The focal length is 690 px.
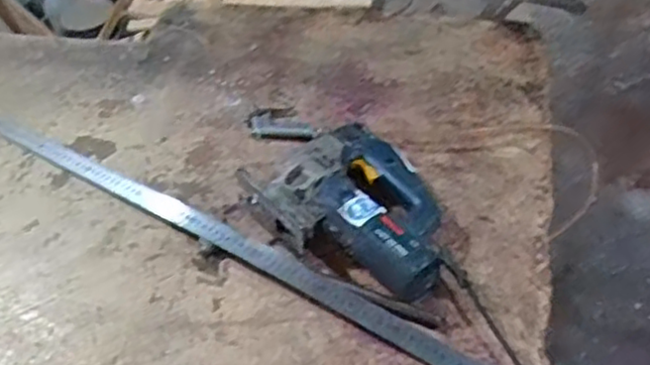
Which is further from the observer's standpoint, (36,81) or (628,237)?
(628,237)

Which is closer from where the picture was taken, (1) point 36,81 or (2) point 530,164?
(2) point 530,164

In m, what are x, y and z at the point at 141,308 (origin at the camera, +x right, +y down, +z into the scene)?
(-0.219, 0.151, 0.818)

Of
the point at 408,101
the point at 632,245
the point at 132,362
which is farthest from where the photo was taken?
the point at 632,245

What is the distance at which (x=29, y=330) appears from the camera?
807mm

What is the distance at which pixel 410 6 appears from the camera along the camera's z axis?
252.8 centimetres

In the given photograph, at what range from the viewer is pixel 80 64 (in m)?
1.119

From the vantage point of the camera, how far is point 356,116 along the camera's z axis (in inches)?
39.37

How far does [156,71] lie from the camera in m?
1.091

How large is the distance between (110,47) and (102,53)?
0.070 feet

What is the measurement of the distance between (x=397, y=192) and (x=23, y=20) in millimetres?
1428

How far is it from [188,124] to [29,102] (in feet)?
0.858

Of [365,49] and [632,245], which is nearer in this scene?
[365,49]

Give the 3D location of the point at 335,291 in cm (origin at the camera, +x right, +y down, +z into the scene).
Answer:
(1.2, 12.7, 80.0)

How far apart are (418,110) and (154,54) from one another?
0.447m

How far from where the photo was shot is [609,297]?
5.122 feet

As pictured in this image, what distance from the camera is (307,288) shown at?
0.800m

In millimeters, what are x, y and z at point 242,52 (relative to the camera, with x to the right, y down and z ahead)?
(-135, -212, 1116)

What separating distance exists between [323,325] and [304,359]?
0.150 feet

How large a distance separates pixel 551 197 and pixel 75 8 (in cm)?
181.2

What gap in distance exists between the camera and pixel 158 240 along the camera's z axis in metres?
0.877

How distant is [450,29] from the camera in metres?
1.141

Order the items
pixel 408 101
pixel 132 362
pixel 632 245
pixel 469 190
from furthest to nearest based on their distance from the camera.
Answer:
pixel 632 245
pixel 408 101
pixel 469 190
pixel 132 362
